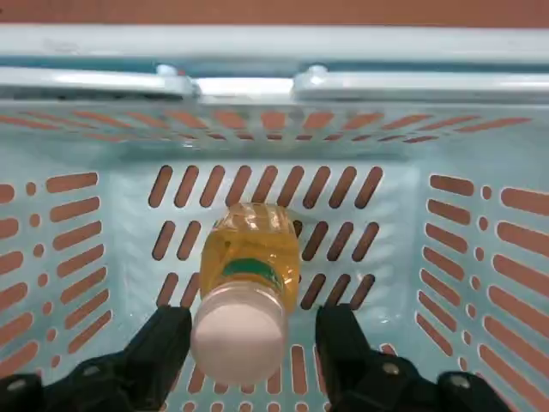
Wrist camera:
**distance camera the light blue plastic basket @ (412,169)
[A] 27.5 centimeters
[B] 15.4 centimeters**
A

